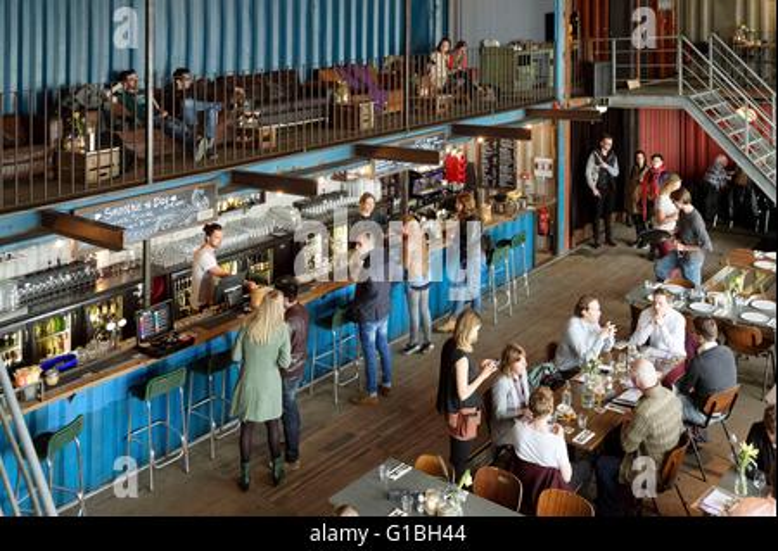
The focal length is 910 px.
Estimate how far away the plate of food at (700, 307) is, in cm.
872.7
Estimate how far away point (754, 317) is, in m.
8.484
